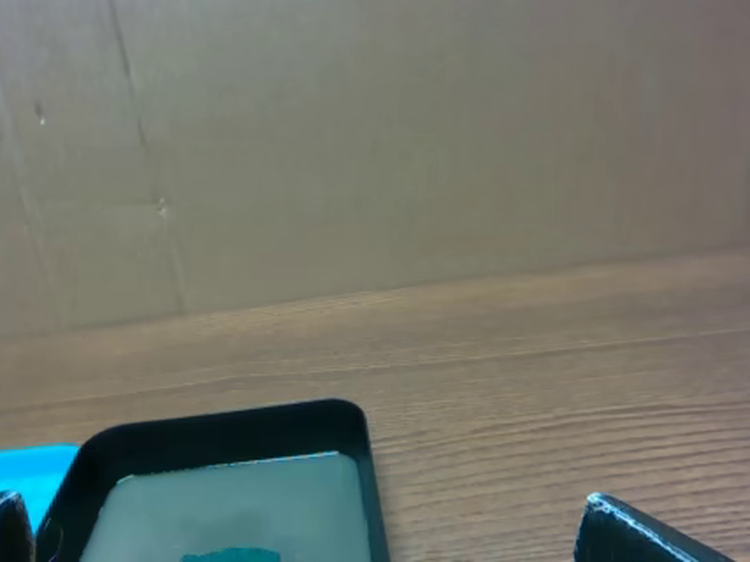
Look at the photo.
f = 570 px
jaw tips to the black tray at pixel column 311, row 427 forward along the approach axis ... 9.5 in
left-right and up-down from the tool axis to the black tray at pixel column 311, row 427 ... 0.2 in right and 6.1 in down
